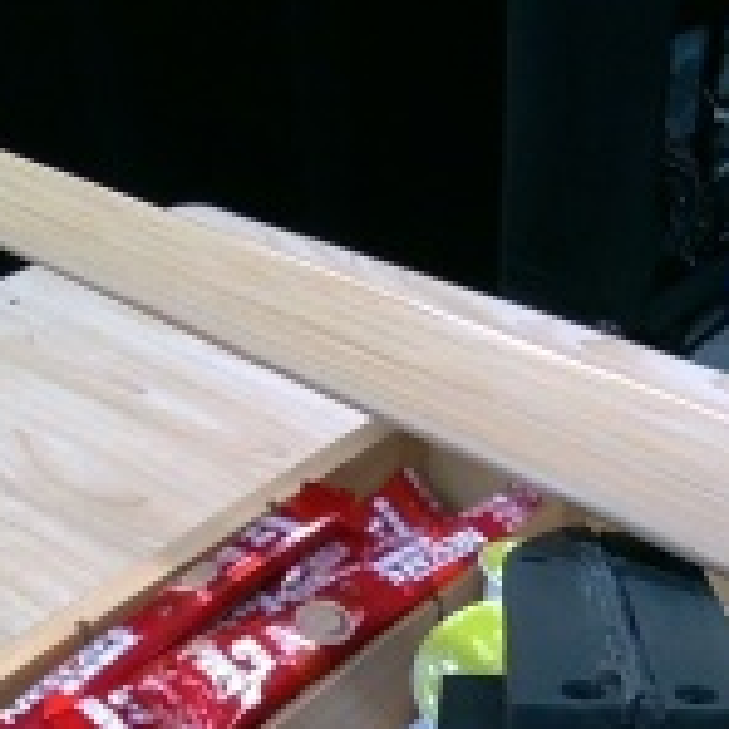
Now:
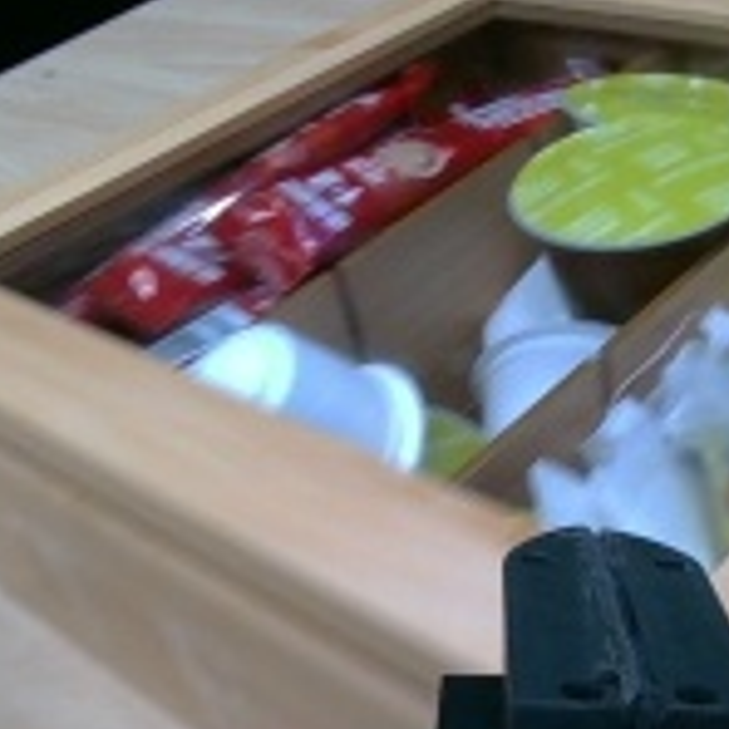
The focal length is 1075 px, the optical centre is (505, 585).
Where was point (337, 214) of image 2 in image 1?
[249, 689]
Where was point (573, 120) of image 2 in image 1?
[483, 582]
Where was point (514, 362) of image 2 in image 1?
out of view
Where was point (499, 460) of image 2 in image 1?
out of view
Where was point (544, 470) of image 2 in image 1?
out of view
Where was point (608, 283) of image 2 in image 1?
out of view
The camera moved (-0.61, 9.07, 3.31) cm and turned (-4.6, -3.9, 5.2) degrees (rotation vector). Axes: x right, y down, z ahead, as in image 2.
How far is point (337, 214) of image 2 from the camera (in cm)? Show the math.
Same point in image 1: (249, 689)
Lens distortion: small
Without the rotation = (249, 689) rotated by (4.6, 3.9, -5.2) degrees = (333, 621)
Parallax in y = 621 − 214 = 407 px
Pixels from centre = 621 − 585 = 36 px
Depth = (focal length × move down − pixels from centre × move ahead) ÷ parallax = (1075 × 9.07 − 36 × 3.31) ÷ 407 = (9750.25 − 119.16) ÷ 407 = 9631.09 ÷ 407 = 23.7 cm
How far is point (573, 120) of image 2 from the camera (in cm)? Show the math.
Same point in image 1: (483, 582)
Lens distortion: small
Without the rotation = (483, 582) rotated by (4.6, 3.9, -5.2) degrees = (552, 494)
Parallax in y = 494 − 120 = 374 px
Pixels from centre = 494 − 585 = -91 px
Depth = (focal length × move down − pixels from centre × move ahead) ÷ parallax = (1075 × 9.07 − (-91) × 3.31) ÷ 374 = (9750.25 − (-301.21)) ÷ 374 = 10051.46 ÷ 374 = 26.9 cm
